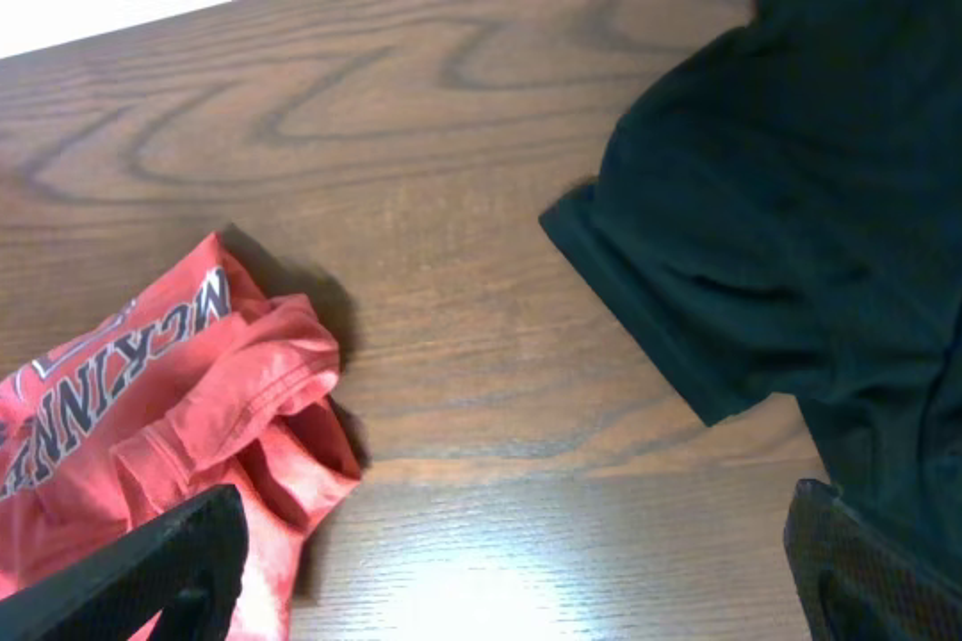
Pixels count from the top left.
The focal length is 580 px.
How far are the gripper fingertips from the black garment seen at (x=823, y=232)?
A. 13.5 cm
B. 56.6 cm
C. 27.7 cm
D. 115.9 cm
C. 27.7 cm
Tell me the along-axis distance from the gripper's tips to the red cloth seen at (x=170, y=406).
A. 18.7 cm
B. 40.9 cm
A. 18.7 cm
teleop check: sideways distance from claw to the red cloth?
A. right by 18.4 cm
B. left by 18.4 cm
B. left by 18.4 cm
